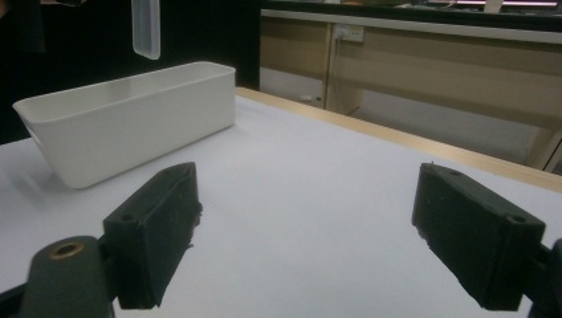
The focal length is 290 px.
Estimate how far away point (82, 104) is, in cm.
37.9
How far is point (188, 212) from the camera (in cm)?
8.7
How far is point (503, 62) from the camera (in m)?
1.45
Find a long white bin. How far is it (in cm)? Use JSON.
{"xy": [108, 125], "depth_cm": 33.6}
